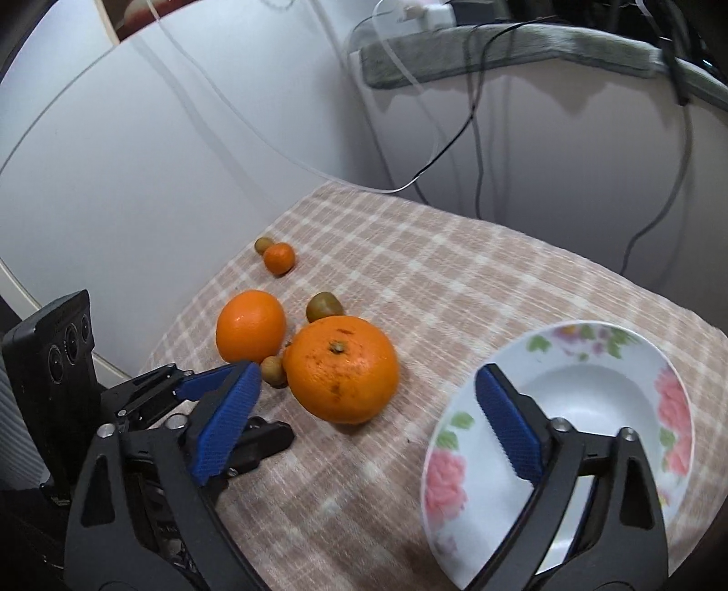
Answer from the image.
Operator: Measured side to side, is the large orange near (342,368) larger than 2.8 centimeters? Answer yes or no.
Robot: yes
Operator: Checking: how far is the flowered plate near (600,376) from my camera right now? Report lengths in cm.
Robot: 12.3 centimeters
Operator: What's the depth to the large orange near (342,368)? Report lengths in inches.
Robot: 6.0 inches
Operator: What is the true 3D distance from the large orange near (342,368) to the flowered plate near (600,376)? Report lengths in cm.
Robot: 16.2 centimeters
